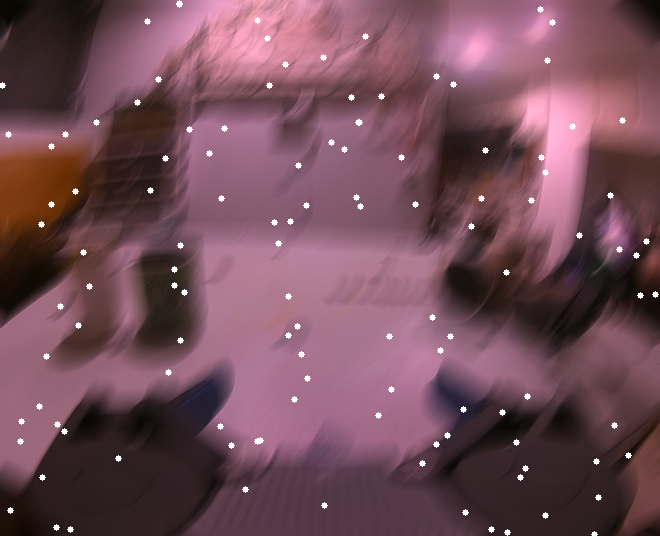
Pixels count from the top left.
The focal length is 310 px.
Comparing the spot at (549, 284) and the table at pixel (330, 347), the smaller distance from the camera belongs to the table at pixel (330, 347).
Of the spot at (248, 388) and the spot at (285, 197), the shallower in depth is the spot at (248, 388).
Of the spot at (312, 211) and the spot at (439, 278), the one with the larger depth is the spot at (312, 211).
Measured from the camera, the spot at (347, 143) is 1.220 meters away.
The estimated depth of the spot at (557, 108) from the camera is 1.360 meters.
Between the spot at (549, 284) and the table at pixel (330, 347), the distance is 0.369 meters.
